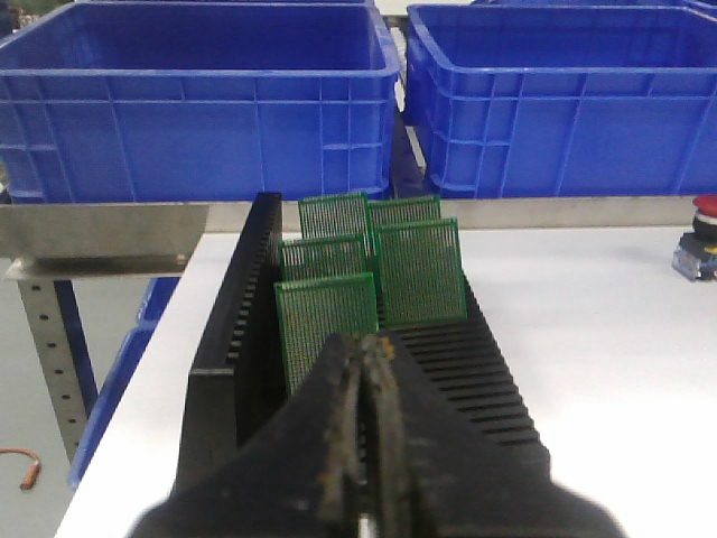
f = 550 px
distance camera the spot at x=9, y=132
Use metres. 0.551
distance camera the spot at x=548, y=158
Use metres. 0.605
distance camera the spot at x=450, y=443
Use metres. 0.076
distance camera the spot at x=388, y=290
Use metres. 0.400
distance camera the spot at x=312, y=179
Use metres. 0.603
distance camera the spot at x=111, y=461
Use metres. 0.325
